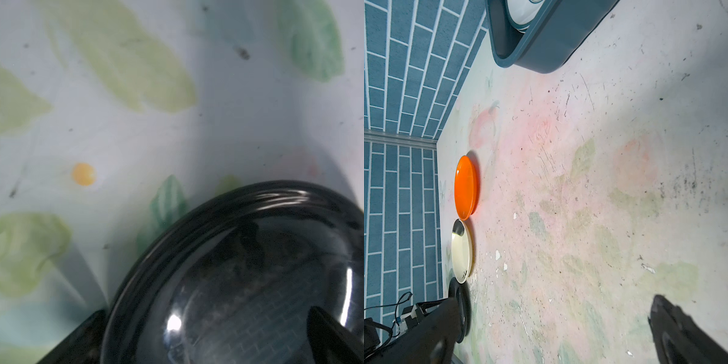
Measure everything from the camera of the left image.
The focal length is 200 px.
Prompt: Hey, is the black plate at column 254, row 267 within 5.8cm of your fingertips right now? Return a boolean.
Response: true

